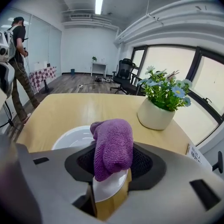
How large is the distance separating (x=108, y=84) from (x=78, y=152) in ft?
9.64

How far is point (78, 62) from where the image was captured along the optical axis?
2.89 metres

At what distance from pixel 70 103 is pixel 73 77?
3.46 meters

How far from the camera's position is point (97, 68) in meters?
3.30

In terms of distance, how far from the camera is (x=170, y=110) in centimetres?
15.6

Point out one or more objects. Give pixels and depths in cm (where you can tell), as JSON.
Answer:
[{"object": "plate", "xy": [70, 137], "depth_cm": 12.9}, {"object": "cloth", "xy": [114, 145]}]

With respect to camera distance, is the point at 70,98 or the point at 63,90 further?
the point at 63,90

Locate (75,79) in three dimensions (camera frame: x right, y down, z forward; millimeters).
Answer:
(-1699, -1470, 2623)

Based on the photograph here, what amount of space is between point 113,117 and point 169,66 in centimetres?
191.2

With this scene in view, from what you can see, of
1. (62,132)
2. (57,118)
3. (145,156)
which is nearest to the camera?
(145,156)

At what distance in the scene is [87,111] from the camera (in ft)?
0.71

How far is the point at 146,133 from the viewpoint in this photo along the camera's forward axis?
0.18 m

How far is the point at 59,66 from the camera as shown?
258.7 cm

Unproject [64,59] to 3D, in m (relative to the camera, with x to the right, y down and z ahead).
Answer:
(-2.640, -2.795, 2.548)

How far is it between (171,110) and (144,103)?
0.09 meters

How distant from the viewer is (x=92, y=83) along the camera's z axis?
8.103 ft

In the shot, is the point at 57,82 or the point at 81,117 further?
the point at 57,82

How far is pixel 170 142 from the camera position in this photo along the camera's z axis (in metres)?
0.16
